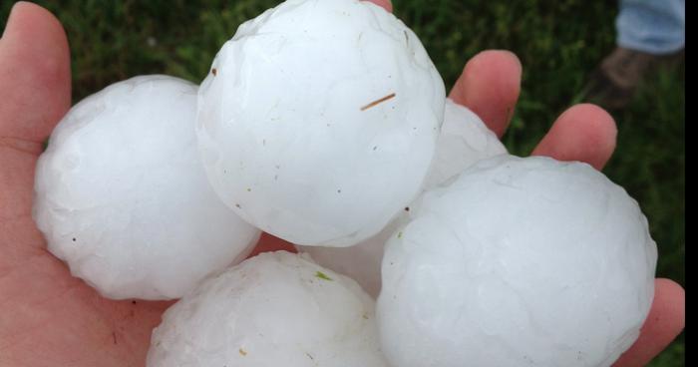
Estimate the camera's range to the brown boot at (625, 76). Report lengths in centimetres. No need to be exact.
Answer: 271 cm
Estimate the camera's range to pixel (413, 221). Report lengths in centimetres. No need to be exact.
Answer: 177 cm
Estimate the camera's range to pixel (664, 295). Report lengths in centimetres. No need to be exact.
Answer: 197 cm
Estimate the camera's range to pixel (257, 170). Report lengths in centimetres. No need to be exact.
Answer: 170 cm
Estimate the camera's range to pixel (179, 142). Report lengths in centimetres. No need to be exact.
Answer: 184 cm
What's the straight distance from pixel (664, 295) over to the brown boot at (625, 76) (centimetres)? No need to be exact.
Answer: 85 cm
